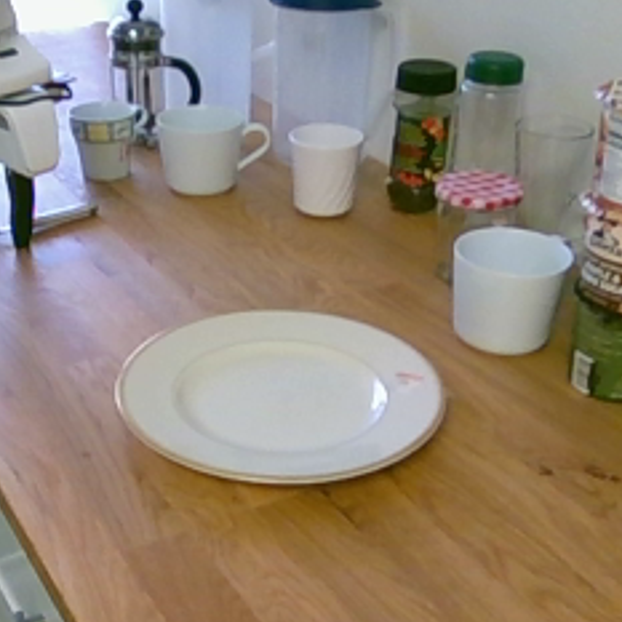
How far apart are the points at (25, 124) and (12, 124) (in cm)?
1.2
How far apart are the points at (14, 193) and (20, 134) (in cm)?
8.9
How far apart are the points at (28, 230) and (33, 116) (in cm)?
14.0
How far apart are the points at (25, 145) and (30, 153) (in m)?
0.010
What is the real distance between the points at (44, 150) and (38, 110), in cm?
3.7
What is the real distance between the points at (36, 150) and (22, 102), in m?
0.045
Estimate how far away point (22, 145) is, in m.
0.967
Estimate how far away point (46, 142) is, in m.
0.982
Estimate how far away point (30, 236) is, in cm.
107.7
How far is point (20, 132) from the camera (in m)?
0.961
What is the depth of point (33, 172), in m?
0.987
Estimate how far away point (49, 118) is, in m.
0.976
